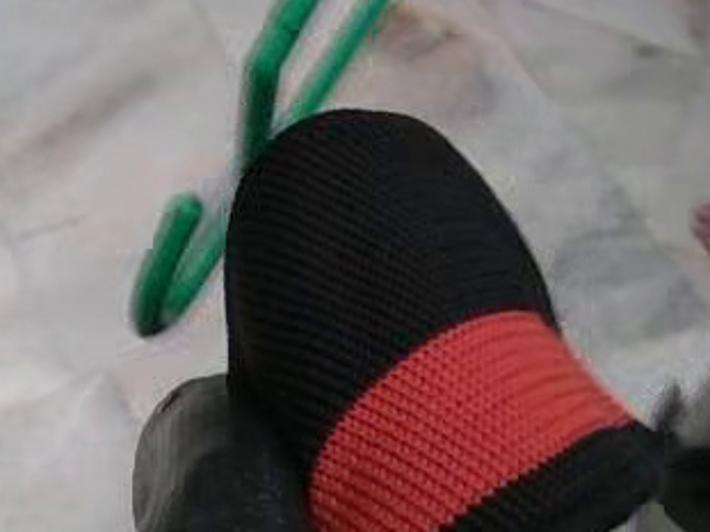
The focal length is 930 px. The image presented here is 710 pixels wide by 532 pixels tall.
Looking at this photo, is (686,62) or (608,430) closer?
(608,430)

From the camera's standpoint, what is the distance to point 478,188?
0.262 ft

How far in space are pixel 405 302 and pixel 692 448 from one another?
0.478 meters

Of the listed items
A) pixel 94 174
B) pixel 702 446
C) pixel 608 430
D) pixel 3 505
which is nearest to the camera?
pixel 608 430

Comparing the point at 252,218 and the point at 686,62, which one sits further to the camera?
the point at 686,62

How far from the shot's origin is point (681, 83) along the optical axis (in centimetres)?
118.5

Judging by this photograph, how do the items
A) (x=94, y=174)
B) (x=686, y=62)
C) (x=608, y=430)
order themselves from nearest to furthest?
1. (x=608, y=430)
2. (x=94, y=174)
3. (x=686, y=62)

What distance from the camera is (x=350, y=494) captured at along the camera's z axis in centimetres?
6.1

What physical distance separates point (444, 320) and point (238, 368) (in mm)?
20

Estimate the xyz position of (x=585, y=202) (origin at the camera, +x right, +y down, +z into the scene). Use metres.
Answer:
(0.254, -0.069, 1.082)

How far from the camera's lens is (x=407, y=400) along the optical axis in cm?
6.3

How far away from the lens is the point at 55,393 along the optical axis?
0.873 meters

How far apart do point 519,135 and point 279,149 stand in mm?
1071

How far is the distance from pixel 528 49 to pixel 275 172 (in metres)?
1.172

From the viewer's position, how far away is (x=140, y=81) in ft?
3.579

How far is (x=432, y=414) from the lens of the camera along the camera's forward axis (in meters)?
0.062

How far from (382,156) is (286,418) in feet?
0.081

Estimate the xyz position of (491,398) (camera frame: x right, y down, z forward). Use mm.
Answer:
(9, 9, 62)

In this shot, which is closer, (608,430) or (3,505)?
(608,430)

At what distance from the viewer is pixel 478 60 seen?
1.187m

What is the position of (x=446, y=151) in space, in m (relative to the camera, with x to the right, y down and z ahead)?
(0.008, -0.010, 0.085)

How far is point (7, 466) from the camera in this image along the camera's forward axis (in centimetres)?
83.0
